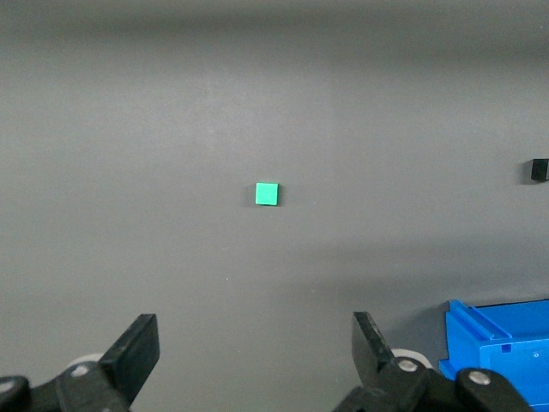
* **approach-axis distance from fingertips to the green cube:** 40cm
